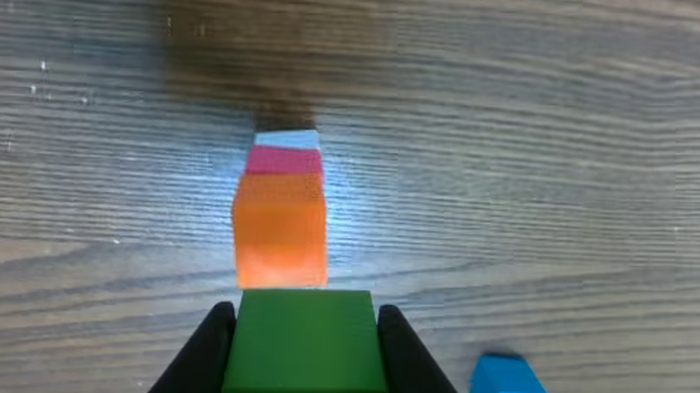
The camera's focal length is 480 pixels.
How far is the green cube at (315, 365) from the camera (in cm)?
8.1
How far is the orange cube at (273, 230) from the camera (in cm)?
13.2
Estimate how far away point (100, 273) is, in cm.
22.1
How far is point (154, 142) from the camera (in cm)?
20.0
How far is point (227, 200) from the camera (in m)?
0.210
